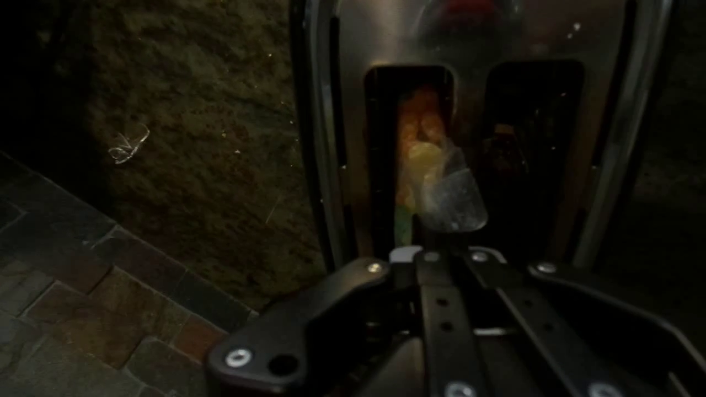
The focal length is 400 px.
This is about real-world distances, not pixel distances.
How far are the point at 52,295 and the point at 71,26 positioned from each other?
25.3 cm

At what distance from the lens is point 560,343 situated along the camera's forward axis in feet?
0.27

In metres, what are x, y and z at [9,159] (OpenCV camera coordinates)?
(-0.380, -0.045, 0.445)

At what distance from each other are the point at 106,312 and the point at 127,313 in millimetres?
20

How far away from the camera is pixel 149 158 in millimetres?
425

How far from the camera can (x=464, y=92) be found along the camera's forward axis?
0.16 metres

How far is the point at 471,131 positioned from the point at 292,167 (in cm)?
26.2

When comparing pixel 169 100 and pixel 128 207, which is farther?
pixel 128 207

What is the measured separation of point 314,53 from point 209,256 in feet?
1.29

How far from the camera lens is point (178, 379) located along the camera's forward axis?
1.405ft

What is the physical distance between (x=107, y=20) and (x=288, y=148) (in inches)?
7.38

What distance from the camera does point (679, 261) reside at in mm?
411

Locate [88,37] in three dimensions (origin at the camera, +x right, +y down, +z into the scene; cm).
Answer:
(-23.8, -14.5, 36.1)

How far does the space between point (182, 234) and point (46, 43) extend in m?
0.23

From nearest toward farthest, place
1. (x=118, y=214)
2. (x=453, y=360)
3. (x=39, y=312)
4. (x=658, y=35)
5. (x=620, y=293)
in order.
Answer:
(x=453, y=360)
(x=620, y=293)
(x=658, y=35)
(x=39, y=312)
(x=118, y=214)

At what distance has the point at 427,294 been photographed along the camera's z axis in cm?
10.1

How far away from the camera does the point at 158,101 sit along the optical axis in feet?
1.27

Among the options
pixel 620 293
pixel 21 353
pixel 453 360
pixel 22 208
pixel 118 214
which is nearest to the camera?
pixel 453 360

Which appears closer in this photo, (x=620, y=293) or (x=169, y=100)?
(x=620, y=293)

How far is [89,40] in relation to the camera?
0.36m

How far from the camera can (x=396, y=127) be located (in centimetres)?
18.0

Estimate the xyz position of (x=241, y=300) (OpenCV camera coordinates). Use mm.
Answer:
(-151, 132, 533)

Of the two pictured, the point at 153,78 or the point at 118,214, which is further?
the point at 118,214
